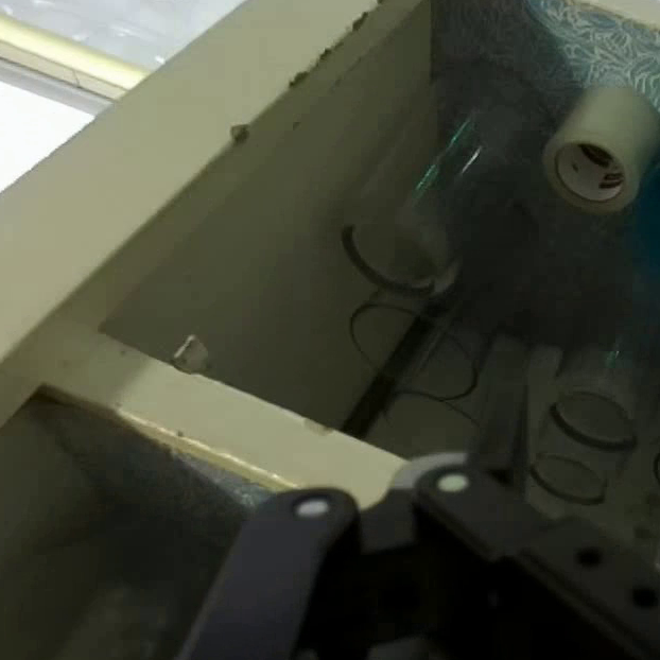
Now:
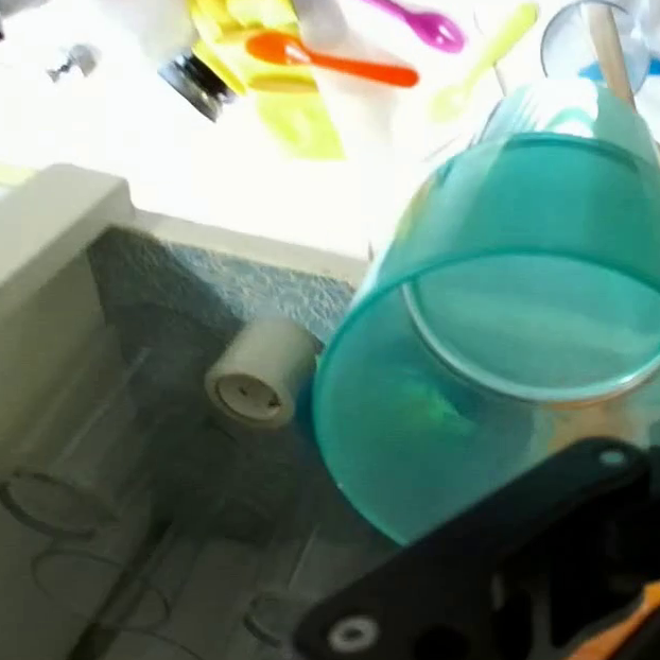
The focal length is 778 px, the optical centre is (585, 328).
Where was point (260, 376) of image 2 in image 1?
[608, 146]
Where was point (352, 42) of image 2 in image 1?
out of view
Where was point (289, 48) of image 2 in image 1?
out of view
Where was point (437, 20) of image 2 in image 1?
out of view
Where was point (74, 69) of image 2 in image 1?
out of view
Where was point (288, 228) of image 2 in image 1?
hidden
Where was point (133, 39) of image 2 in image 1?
out of view
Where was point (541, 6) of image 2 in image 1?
out of view
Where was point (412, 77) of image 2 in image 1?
out of view
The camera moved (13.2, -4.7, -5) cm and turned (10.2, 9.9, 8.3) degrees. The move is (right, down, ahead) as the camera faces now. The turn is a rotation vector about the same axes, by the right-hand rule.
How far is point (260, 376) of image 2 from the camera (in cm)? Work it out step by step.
In image 1: (608, 146)
Lens distortion: small
Without the rotation = (608, 146) rotated by (-10.2, -9.9, -8.3) degrees = (458, 295)
Disparity in x = 458 − 260 = 198 px
Pixels from centre = 458 − 585 = -127 px
Depth = (focal length × move right − pixels from centre × move ahead) ÷ disparity = (778 × 13.2 − (-127) × (-5)) ÷ 198 = (10269.6 − 635) ÷ 198 = 9634.6 ÷ 198 = 48.7 cm
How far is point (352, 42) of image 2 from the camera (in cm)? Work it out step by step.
In image 1: out of view, so can't triangulate
Estimated depth ≈ 75.7 cm
